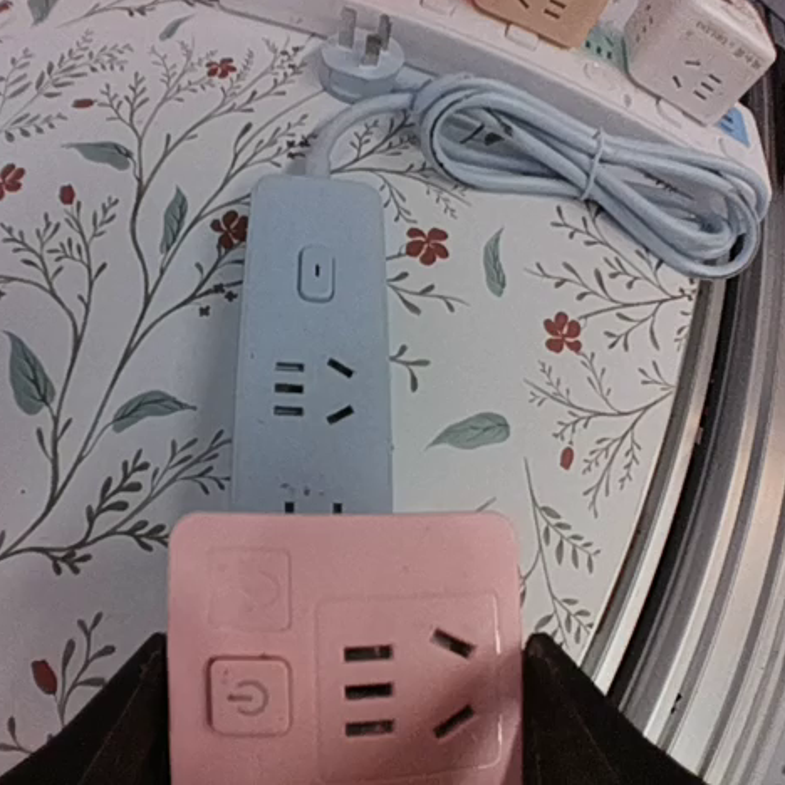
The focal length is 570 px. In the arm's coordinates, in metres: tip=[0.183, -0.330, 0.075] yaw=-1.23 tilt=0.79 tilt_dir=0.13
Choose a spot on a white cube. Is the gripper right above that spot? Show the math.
White cube: pixel (700, 46)
Going straight down, the gripper lands at: (349, 670)
Offset right in the image ≈ 0.161 m
Offset up in the image ≈ 0.224 m
Image right, in the arm's axes = (cos(yaw), sin(yaw)) = (cos(-1.23), sin(-1.23)) = (0.334, -0.942)
Image up, in the arm's axes = (-sin(yaw), cos(yaw)) = (0.942, 0.334)
Move = offset right × image right + offset up × image up = 0.161 × (0.334, -0.942) + 0.224 × (0.942, 0.334) = (0.265, -0.077) m
Goal = tip + move = (0.183, -0.330) + (0.265, -0.077) = (0.448, -0.407) m
Length of the move = √(0.265² + (-0.077)²) = 0.276 m
Lined up (within 0.02 m)? 0.276 ≥ 0.02, so no
